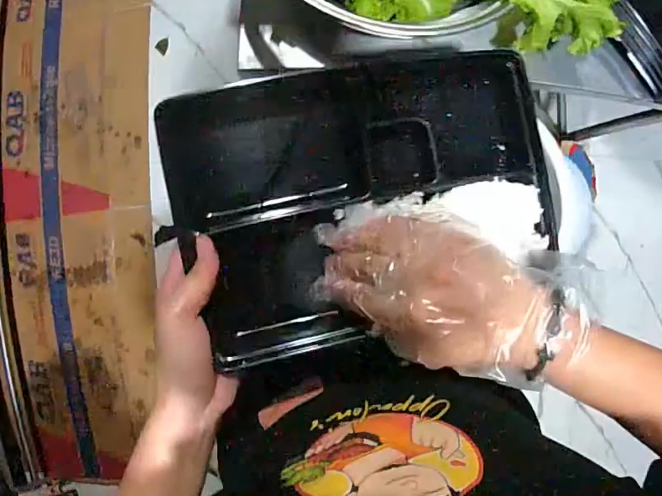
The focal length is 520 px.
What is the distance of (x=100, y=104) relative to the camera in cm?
125.9

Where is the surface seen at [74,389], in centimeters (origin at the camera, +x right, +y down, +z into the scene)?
(-72.7, 38.3, 128.0)

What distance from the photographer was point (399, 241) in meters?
0.31

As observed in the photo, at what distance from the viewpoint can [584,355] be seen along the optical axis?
0.937ft

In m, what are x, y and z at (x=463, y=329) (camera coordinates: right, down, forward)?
(0.077, 0.047, 0.290)

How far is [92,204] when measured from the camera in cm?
127.8

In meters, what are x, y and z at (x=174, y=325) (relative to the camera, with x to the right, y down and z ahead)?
(-0.098, 0.047, 0.308)

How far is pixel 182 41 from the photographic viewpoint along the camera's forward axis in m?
1.23

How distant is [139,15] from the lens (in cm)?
121.6

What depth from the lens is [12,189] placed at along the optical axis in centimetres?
124.7

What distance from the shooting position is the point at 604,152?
125.6cm

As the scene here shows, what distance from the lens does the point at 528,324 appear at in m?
0.29
